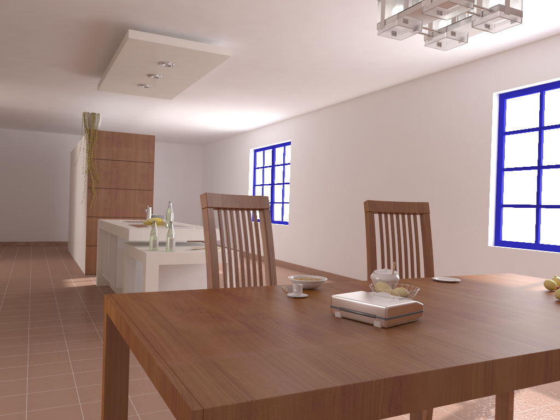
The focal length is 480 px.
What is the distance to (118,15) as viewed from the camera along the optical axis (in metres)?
3.84

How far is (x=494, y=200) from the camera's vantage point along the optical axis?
180 inches

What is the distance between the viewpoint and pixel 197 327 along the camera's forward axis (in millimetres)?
1093

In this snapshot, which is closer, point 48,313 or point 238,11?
point 238,11

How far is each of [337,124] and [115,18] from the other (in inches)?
144

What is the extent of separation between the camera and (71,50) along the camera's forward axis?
4790 mm

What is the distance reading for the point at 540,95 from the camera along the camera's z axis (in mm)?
4201

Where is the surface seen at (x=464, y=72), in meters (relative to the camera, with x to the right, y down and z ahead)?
(1.84, -1.37, 4.84)

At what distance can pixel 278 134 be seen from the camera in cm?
852

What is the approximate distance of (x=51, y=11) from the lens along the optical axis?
3807 millimetres

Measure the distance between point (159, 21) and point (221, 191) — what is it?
281 inches

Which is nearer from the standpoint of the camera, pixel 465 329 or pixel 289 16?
pixel 465 329

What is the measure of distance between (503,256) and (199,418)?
4.30 m

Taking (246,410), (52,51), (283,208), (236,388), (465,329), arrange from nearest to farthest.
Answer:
(246,410) < (236,388) < (465,329) < (52,51) < (283,208)

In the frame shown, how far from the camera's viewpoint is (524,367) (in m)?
0.96

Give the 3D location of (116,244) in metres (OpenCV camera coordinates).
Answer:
(-1.65, 0.35, 4.91)

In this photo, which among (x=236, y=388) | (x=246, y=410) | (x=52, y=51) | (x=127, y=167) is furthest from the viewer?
(x=127, y=167)

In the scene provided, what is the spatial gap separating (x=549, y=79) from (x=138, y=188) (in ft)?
17.2

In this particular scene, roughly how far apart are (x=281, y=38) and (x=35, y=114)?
19.7 ft

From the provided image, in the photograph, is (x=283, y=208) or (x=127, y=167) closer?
(x=127, y=167)

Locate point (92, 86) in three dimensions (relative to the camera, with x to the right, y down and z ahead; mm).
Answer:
(-2418, -1595, 6244)

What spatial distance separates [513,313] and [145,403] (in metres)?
1.86

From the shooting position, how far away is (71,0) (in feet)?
11.8
